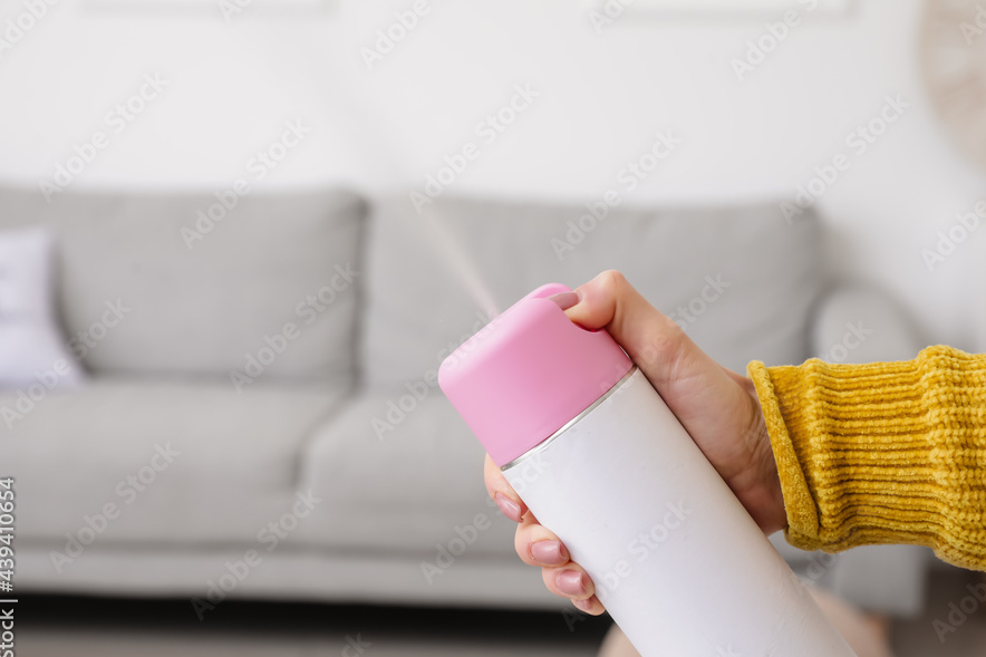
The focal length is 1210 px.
### Before the grasp: does the ribbed sweater cuff at (851,453) fit within a 4 cm grip aperture?
no

### 3 cm of clearance, enough for the pink plastic cap?
no

### Any idea how far the pink plastic cap at (530,374) is from the ribbed sweater cuff at (851,453)?
roughly 15.5 cm

### depth from camera for the pink plastic cap
roughly 46.2 cm

